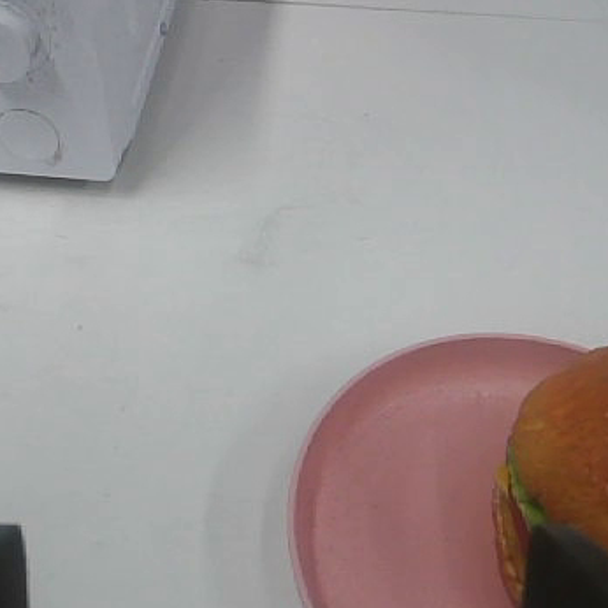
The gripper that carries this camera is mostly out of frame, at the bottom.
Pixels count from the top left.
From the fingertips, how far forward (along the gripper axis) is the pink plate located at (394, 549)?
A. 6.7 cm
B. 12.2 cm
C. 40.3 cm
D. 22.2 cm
D.
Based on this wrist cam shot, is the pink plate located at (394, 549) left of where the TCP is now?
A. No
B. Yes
A.
